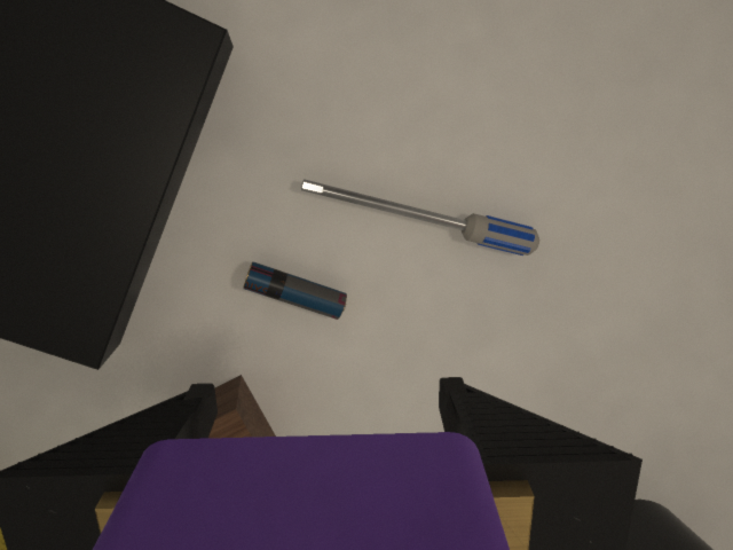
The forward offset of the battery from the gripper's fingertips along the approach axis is 111 mm.
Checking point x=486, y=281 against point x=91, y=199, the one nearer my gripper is point x=91, y=199.
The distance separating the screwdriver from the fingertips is 145 mm.
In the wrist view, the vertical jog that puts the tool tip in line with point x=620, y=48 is 99 mm up.
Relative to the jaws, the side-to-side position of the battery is 21 mm left.
